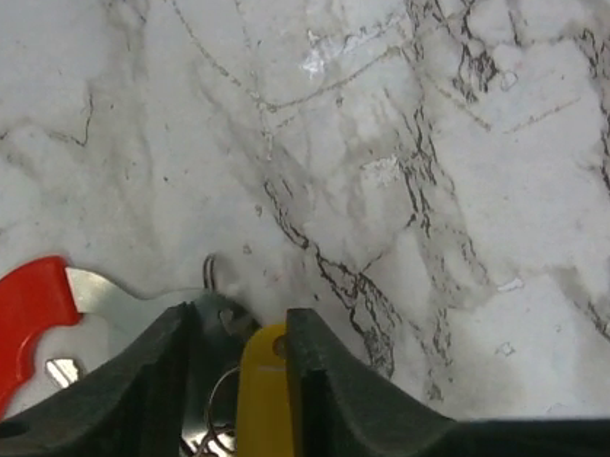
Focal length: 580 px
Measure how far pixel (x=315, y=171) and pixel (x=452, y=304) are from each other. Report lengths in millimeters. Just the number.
50
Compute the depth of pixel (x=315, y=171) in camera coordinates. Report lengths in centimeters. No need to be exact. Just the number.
15
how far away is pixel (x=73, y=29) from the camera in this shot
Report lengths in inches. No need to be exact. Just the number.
6
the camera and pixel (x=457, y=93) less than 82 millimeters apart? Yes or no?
no
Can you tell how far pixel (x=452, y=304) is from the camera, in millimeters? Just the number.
153
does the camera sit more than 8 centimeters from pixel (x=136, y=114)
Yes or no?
yes
